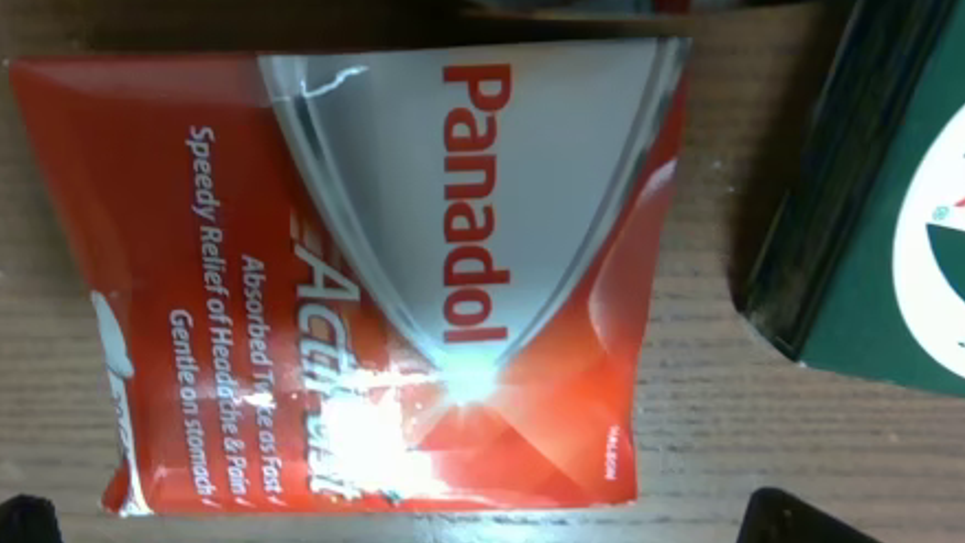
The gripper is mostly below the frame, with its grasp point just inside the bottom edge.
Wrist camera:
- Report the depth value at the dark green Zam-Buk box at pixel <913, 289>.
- Close to 106 mm.
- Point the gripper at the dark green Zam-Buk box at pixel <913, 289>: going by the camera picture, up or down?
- Shift up.
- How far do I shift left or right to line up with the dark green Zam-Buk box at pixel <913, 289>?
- Best guess: 80 mm to the right.
